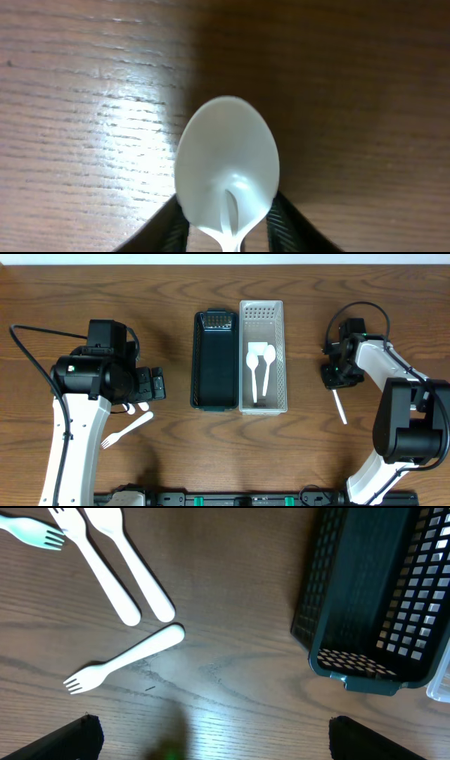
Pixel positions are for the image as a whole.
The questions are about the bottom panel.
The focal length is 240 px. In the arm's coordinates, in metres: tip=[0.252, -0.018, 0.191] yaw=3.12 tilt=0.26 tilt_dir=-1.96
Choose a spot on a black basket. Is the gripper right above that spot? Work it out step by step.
Black basket: pixel (374, 597)
Where the gripper would land: (195, 635)
Gap right in the image ~ 0.218 m
Gap up in the image ~ 0.048 m
Image right, in the arm's axes = (cos(yaw), sin(yaw)) = (cos(3.12), sin(3.12)) = (-1.000, 0.022)
Image up, in the arm's axes = (-sin(yaw), cos(yaw)) = (-0.022, -1.000)
Move = gap right * image right + gap up * image up = 0.218 * (-1.000, 0.022) + 0.048 * (-0.022, -1.000) = (-0.219, -0.043) m
Target = tip + move = (0.252, -0.018) + (-0.219, -0.043) = (0.033, -0.061) m
Distance to move = sqrt((-0.219)**2 + (-0.043)**2) = 0.223 m
Lined up (within 0.02 m)? 0.223 >= 0.02, so no
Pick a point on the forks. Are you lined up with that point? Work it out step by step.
Forks: pixel (123, 658)
Where the gripper would land: (195, 635)
Gap right in the image ~ -0.085 m
Gap up in the image ~ -0.026 m
Image right, in the arm's axes = (cos(yaw), sin(yaw)) = (cos(3.12), sin(3.12)) = (-1.000, 0.022)
Image up, in the arm's axes = (-sin(yaw), cos(yaw)) = (-0.022, -1.000)
Move = gap right * image right + gap up * image up = -0.085 * (-1.000, 0.022) + (-0.026) * (-0.022, -1.000) = (0.086, 0.024) m
Target = tip + move = (0.252, -0.018) + (0.086, 0.024) = (0.338, 0.006) m
Distance to move = sqrt(0.086**2 + 0.024**2) = 0.089 m
Lined up (within 0.02 m)? 0.089 >= 0.02, so no
